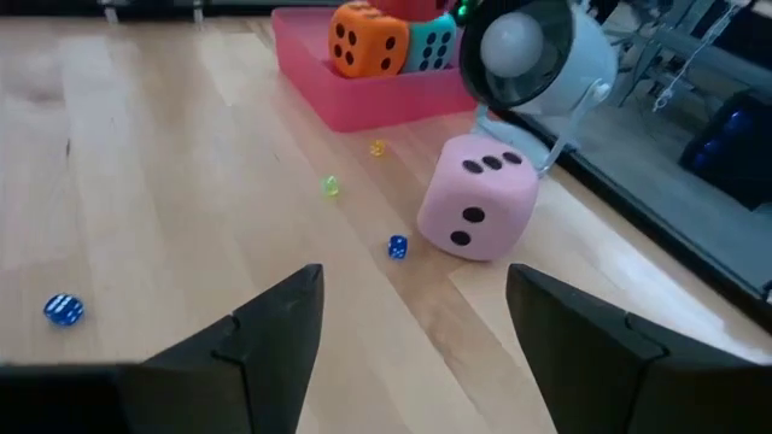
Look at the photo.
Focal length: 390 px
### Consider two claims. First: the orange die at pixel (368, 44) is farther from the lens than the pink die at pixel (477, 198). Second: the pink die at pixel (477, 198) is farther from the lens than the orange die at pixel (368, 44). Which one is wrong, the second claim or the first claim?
the second claim

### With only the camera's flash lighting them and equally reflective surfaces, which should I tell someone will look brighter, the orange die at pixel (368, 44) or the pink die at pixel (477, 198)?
the pink die

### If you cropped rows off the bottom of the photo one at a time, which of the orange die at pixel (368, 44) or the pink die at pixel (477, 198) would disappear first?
the pink die

